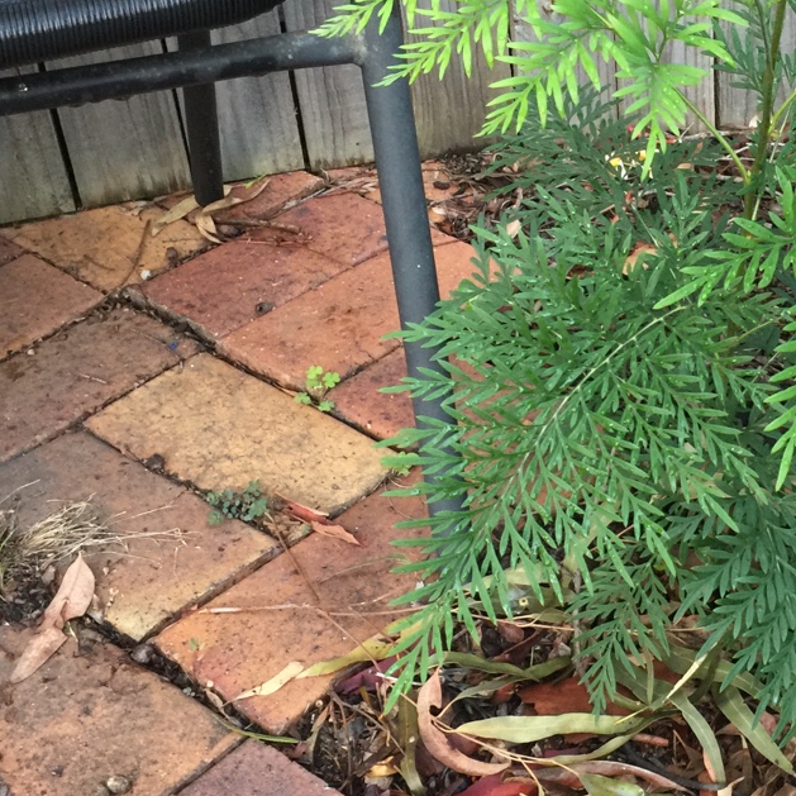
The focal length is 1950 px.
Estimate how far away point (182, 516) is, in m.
1.493
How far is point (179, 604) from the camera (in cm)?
142.2
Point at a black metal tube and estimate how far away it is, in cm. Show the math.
Pixel: (201, 129)
Edges: (192, 32), (209, 205)
Apparent span = sqrt((209 - 192)^2 + (205 - 32)^2) = 174 px
Actual span ≈ 15.9 cm
Depth = focal length * actual span / apparent span = 1950 * 15.9 / 174 = 178.2 cm
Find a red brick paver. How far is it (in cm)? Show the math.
Pixel: (242, 437)
Edges: (108, 406), (384, 475)
Apparent span = sqrt((384 - 108)^2 + (475 - 406)^2) = 284 px
Actual span ≈ 22.8 cm
Depth = focal length * actual span / apparent span = 1950 * 22.8 / 284 = 156.5 cm
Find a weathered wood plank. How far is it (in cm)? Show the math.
Pixel: (124, 141)
Edges: (96, 51), (141, 195)
Apparent span = sqrt((141 - 96)^2 + (195 - 51)^2) = 151 px
Actual span ≈ 14.2 cm
Depth = focal length * actual span / apparent span = 1950 * 14.2 / 151 = 183.4 cm
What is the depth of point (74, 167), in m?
1.827
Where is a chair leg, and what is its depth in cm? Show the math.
Pixel: (400, 190)
Edges: (381, 32), (435, 420)
Apparent span = sqrt((435 - 381)^2 + (420 - 32)^2) = 392 px
Actual span ≈ 26.8 cm
Depth = focal length * actual span / apparent span = 1950 * 26.8 / 392 = 133.3 cm
